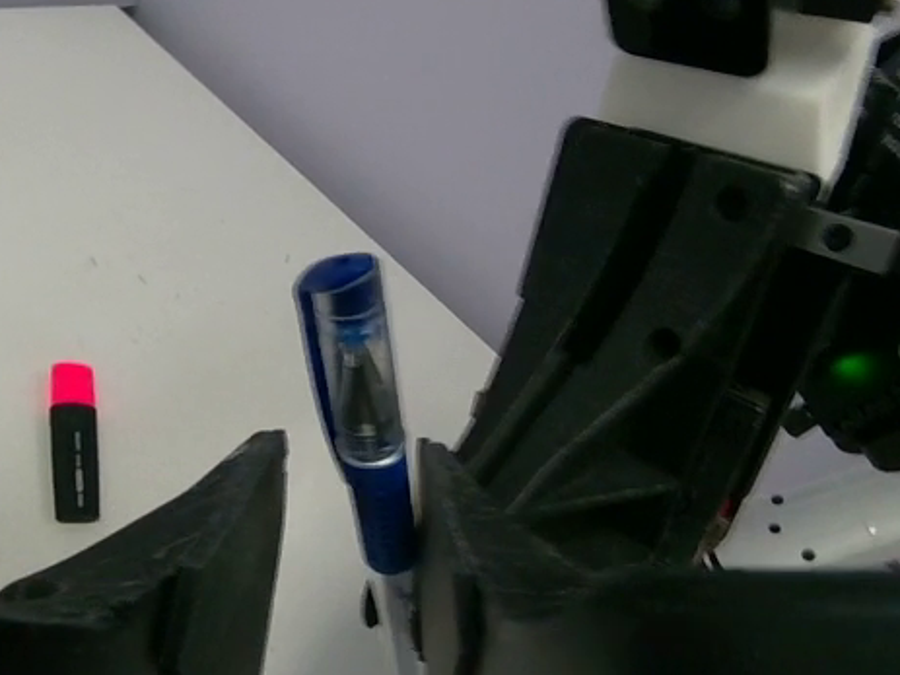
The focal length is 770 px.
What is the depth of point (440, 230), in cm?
78.1
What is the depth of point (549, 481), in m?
0.162
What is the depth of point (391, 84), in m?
0.747
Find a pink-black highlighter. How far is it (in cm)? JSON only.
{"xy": [74, 413], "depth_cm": 45.4}
